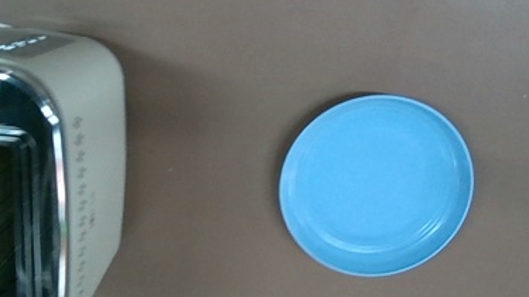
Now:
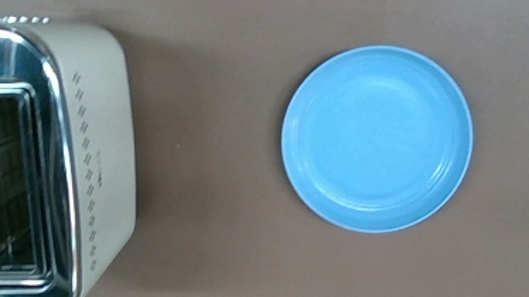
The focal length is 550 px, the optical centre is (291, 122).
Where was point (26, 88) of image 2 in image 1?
[23, 136]
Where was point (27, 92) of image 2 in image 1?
[24, 142]
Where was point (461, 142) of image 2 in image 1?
[460, 196]
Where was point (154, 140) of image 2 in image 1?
[146, 162]
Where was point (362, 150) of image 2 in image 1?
[360, 194]
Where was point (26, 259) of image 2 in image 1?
out of view
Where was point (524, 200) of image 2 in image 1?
[510, 254]
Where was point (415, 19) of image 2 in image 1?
[431, 68]
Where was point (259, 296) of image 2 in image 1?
out of view
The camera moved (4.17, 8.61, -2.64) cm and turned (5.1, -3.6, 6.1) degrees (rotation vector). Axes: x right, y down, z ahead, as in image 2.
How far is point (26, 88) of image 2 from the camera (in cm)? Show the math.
Match in image 1: (23, 136)
Lens distortion: small
Without the rotation = (23, 136) rotated by (-5.1, 3.6, -6.1) degrees = (68, 210)
Shift in y = 210 - 88 = 122 px
Pixels from centre = 210 - 122 = 88 px
Depth = (focal length * move down - pixels from centre * move ahead) / shift = (550 * 8.61 - 88 * (-2.64)) / 122 = (4735.5 - (-232.32)) / 122 = 4967.82 / 122 = 40.7 cm
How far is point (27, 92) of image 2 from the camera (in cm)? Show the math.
Match in image 1: (24, 142)
Lens distortion: small
Without the rotation = (24, 142) rotated by (-5.1, 3.6, -6.1) degrees = (69, 216)
Shift in y = 216 - 92 = 124 px
Pixels from centre = 216 - 122 = 94 px
Depth = (focal length * move down - pixels from centre * move ahead) / shift = (550 * 8.61 - 94 * (-2.64)) / 124 = (4735.5 - (-248.16)) / 124 = 4983.66 / 124 = 40.2 cm
